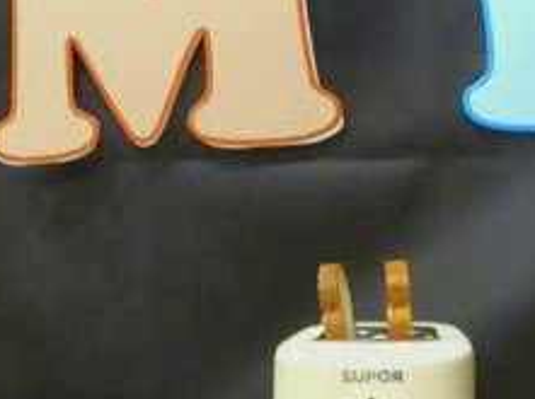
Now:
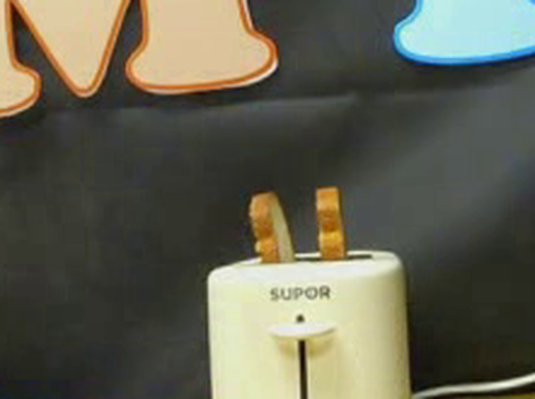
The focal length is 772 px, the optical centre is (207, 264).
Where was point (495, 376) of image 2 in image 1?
out of view
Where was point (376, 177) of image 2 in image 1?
[442, 244]
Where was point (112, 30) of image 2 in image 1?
[175, 78]
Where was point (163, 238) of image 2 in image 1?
[219, 297]
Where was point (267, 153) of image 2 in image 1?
[331, 214]
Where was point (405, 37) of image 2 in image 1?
[475, 101]
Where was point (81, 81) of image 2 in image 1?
[141, 129]
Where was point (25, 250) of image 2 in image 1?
[75, 297]
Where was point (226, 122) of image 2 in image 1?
[289, 179]
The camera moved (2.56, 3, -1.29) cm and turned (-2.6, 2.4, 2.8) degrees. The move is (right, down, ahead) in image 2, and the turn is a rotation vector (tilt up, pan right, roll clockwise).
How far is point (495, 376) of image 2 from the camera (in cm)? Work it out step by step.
Same point in image 1: out of view, so can't triangulate
Estimated depth ≈ 71.5 cm
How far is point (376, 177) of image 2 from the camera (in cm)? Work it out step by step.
Same point in image 1: (442, 244)
Lens distortion: too large to triangulate
Estimated depth ≈ 76.4 cm
